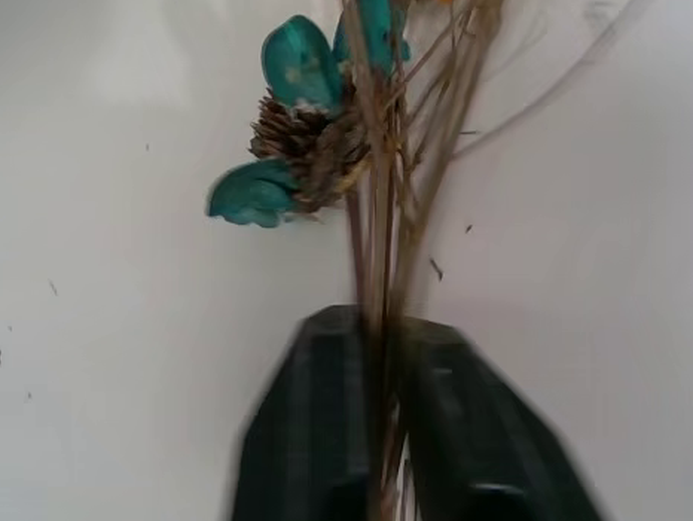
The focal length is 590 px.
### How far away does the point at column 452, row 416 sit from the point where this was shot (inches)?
Looks like 2.8 inches.

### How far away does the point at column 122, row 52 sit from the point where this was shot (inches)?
Looks like 4.9 inches.

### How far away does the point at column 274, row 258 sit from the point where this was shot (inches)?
Looks like 4.6 inches.

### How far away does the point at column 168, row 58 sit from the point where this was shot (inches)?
Looks like 4.9 inches.

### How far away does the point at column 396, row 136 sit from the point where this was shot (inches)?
Looks like 4.1 inches.

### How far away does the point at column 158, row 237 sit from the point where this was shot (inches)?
Looks like 4.7 inches.

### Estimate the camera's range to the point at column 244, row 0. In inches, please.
The depth is 5.0 inches.

